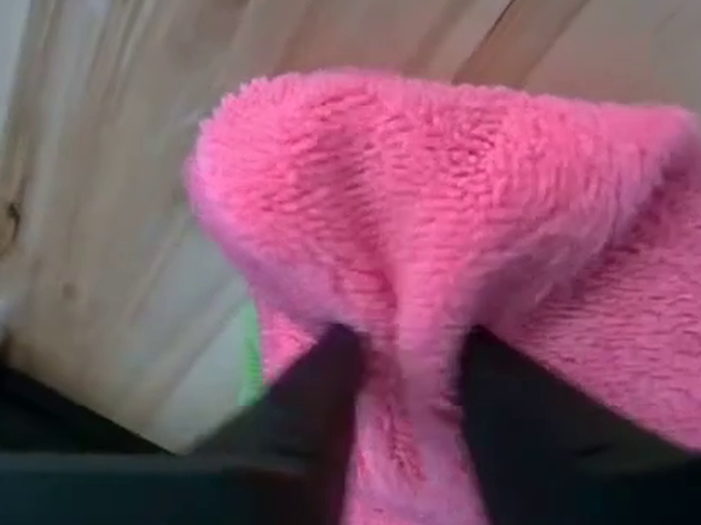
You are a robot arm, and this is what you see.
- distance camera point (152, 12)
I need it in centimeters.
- 12.2 centimeters
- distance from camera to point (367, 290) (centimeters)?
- 10.6 centimeters
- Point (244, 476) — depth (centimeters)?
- 3.5 centimeters
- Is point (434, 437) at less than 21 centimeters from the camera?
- yep
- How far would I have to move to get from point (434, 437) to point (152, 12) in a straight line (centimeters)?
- 11.1 centimeters
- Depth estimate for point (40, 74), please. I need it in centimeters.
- 13.5 centimeters
